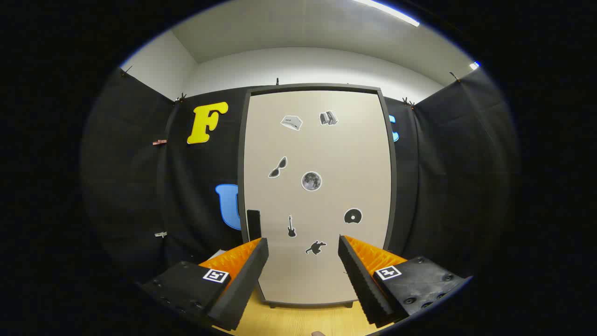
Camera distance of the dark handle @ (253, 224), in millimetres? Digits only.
343

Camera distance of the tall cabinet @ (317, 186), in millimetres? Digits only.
342

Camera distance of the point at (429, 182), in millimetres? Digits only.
748

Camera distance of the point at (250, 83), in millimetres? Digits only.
877

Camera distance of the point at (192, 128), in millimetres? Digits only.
806

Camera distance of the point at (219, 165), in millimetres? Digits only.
818

